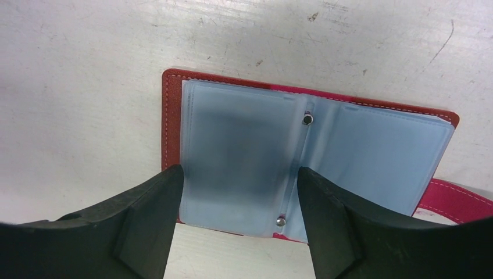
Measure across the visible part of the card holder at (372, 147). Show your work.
Real span ≈ 14.4 cm
Edges: (180, 152), (426, 183)
Apparent span = sqrt((426 - 180)^2 + (183 - 152)^2) = 248 px
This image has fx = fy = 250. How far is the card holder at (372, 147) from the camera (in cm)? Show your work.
Distance = focal length * real span / apparent span = 250 * 14.4 / 248 = 14.5 cm
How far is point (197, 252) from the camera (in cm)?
19.1
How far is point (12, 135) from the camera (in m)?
0.161
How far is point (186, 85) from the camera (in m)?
0.134
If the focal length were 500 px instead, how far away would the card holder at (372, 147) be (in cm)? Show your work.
Distance = focal length * real span / apparent span = 500 * 14.4 / 248 = 29.0 cm
